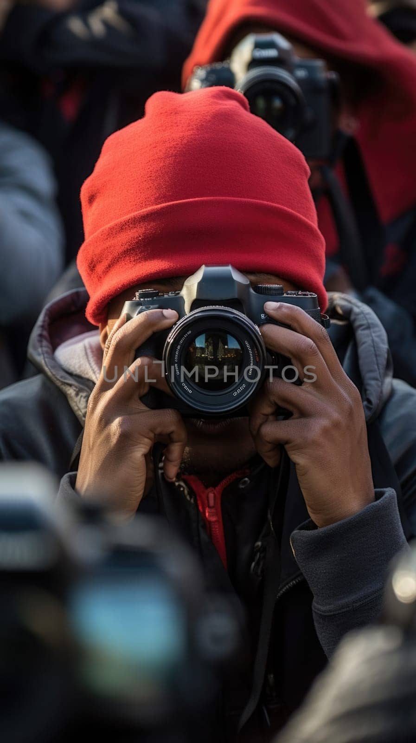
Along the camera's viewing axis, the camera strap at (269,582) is 103.1 cm out.
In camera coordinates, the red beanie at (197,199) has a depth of 106.4 cm.
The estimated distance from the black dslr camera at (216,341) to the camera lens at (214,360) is 1.5 cm.
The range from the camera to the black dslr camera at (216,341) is 98.4 cm.
